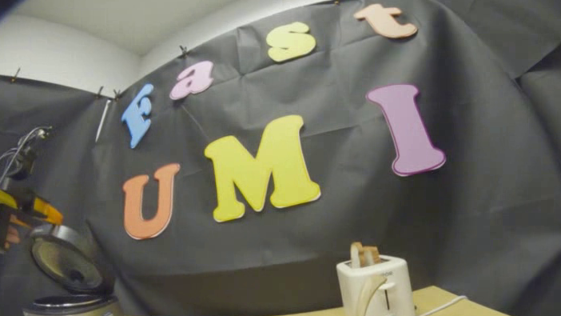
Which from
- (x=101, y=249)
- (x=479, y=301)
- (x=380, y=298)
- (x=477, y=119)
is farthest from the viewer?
(x=101, y=249)

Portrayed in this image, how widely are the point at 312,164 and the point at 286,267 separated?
0.342m

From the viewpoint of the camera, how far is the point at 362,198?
2.191ft

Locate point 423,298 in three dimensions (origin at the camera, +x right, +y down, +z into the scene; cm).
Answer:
(38.6, 39.1, 52.3)

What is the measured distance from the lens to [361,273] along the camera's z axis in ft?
1.374

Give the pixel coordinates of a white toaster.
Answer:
(359, 282)

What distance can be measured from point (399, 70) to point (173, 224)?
0.964m

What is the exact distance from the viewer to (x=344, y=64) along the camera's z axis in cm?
87.8

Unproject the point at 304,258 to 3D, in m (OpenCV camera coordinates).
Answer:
(0.065, 0.307, 0.671)

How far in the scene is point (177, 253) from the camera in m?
0.800

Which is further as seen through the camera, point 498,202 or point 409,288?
point 498,202

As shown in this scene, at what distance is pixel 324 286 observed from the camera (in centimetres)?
64.3

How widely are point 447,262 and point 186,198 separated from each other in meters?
0.879

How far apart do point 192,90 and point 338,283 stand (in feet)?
3.387

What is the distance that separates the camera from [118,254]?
2.913 feet

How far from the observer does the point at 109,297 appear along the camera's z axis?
0.410 meters

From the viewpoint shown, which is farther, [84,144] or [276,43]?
[84,144]

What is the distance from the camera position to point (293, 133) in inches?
32.00
